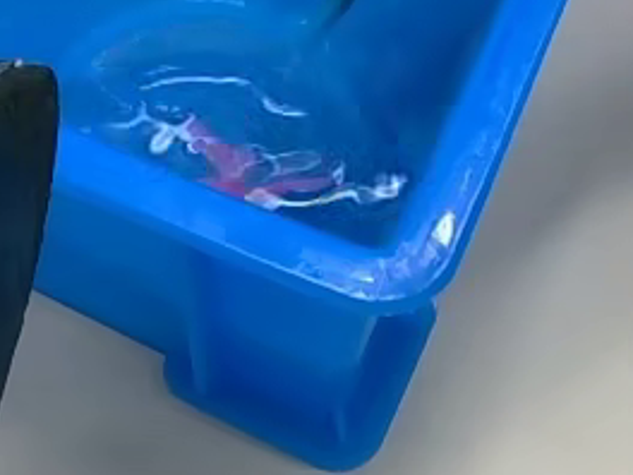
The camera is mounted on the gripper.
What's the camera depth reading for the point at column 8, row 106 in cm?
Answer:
The depth is 8.2cm.
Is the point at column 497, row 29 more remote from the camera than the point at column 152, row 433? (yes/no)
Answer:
No.
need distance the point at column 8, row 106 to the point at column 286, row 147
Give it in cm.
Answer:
About 13.6cm apart.
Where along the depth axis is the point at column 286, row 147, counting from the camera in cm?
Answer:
It's roughly 21.6cm from the lens.
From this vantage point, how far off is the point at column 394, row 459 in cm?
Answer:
I'd estimate 20.0cm.
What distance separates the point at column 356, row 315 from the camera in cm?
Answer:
14.6cm from the camera.
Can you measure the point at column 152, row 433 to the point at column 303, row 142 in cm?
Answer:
Close to 7.2cm.
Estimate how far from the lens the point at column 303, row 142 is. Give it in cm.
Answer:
Close to 21.8cm.
